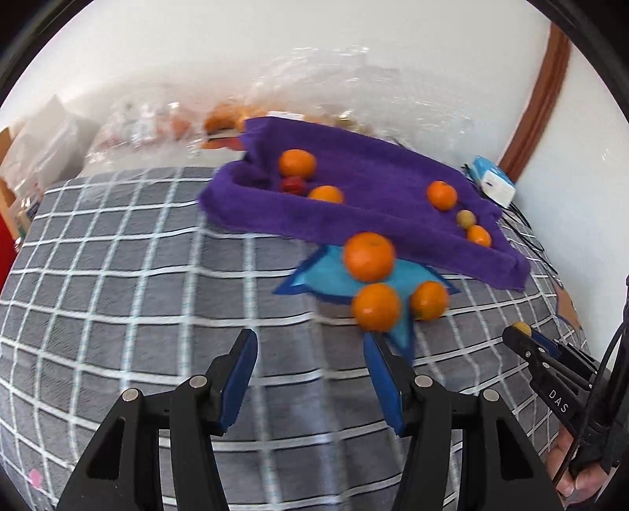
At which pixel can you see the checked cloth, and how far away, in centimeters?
(117, 275), 14.3 centimeters

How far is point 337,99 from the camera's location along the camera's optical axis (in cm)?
34.2

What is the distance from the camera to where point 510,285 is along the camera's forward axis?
224mm

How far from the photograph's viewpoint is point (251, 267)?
0.175 m

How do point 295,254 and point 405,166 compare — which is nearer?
point 295,254

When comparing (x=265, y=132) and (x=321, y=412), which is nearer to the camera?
(x=321, y=412)

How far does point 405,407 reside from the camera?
6.4 centimetres

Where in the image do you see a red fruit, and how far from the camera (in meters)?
(293,183), 0.216 meters

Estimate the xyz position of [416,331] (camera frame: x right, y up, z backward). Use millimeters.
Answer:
(82, -45, -169)

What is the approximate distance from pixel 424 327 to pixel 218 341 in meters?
0.151

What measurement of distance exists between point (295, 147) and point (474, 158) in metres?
0.518

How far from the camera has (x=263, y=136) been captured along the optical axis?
0.827ft

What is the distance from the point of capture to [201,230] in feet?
0.589

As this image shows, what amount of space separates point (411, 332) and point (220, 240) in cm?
16.5

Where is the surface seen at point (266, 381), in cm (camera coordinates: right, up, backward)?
(-2.5, -6.2, -12.7)

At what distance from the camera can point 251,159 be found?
21.4 centimetres

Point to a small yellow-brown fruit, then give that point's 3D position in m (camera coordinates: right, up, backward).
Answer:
[465,217], at (0.200, 0.072, -0.260)

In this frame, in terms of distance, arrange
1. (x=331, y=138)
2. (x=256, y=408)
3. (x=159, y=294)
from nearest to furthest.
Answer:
(x=256, y=408)
(x=159, y=294)
(x=331, y=138)

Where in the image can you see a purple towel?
[374, 212]

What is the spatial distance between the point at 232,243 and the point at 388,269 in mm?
123

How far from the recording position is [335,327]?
0.520ft
